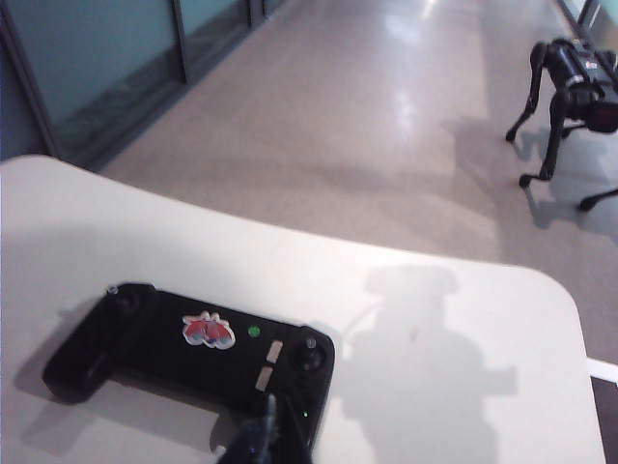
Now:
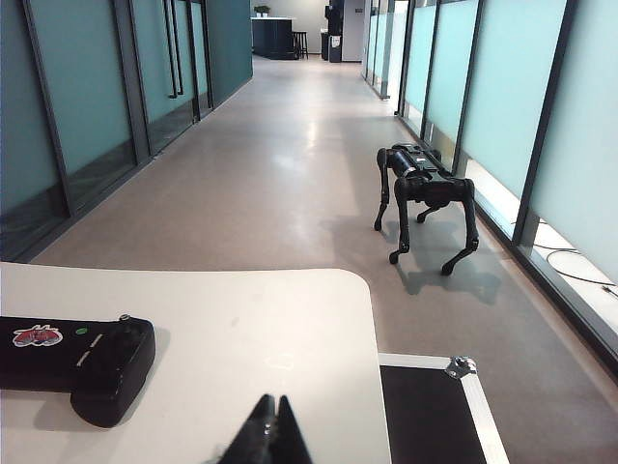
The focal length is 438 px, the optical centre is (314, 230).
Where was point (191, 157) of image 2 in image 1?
[306, 20]
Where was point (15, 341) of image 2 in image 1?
[186, 335]
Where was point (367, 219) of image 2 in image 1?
[498, 126]
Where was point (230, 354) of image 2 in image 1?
[415, 387]
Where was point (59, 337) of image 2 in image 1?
[231, 338]
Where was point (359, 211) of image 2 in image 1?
[489, 113]
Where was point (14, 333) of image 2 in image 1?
[184, 322]
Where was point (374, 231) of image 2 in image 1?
[504, 142]
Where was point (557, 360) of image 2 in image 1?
out of view
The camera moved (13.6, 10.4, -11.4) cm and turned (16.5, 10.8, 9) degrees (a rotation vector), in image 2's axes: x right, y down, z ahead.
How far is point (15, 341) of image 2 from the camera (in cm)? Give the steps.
In image 1: (186, 335)
Lens distortion: small
Corrected for the turn = (186, 335) rotated by (-16.5, -10.8, -9) degrees = (99, 530)
Parallax in y = 530 - 341 = 189 px
Pixels from centre = 530 - 230 = 300 px
Depth = (focal length * move down - pixels from centre * move ahead) / parallax = (438 * 10.4 - 300 * (-11.4)) / 189 = (4555.2 - (-3420)) / 189 = 7975.2 / 189 = 42.2 cm
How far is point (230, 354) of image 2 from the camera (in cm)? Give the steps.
In image 1: (415, 387)
Lens distortion: small
Corrected for the turn = (415, 387) rotated by (-16.5, -10.8, -9) degrees = (376, 527)
Parallax in y = 527 - 354 = 173 px
Pixels from centre = 527 - 230 = 297 px
Depth = (focal length * move down - pixels from centre * move ahead) / parallax = (438 * 10.4 - 297 * (-11.4)) / 173 = (4555.2 - (-3385.8)) / 173 = 7941 / 173 = 45.9 cm
